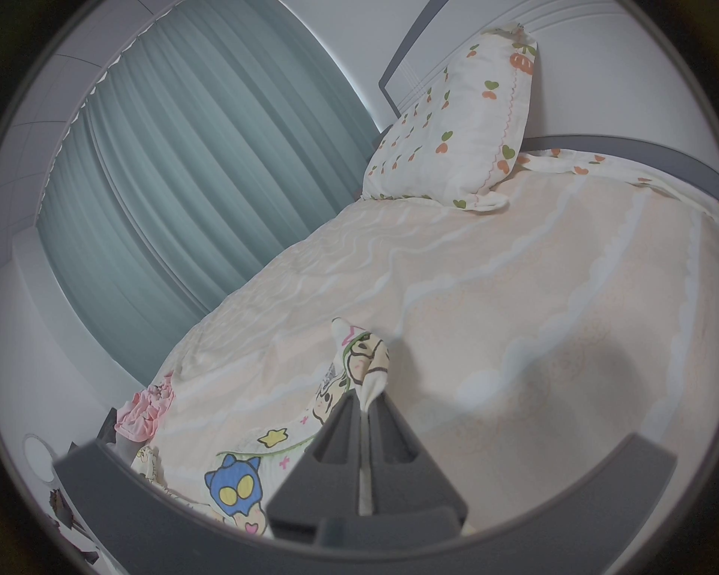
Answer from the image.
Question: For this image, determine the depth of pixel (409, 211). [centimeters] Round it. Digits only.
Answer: 35

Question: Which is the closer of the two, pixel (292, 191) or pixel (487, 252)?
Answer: pixel (487, 252)

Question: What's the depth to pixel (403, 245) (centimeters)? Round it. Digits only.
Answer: 25

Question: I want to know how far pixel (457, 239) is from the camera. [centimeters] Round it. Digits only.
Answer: 20

